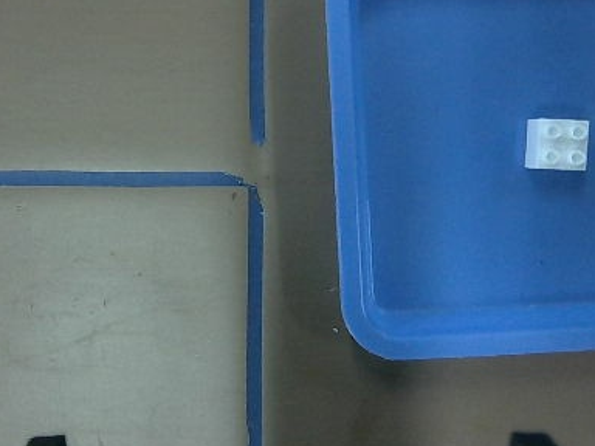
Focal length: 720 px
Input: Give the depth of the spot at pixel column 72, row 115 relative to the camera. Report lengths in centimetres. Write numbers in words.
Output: forty-seven centimetres
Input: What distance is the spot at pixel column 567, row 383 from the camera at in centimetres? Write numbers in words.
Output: fifty-one centimetres
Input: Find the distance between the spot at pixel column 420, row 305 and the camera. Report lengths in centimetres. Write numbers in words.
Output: forty-nine centimetres
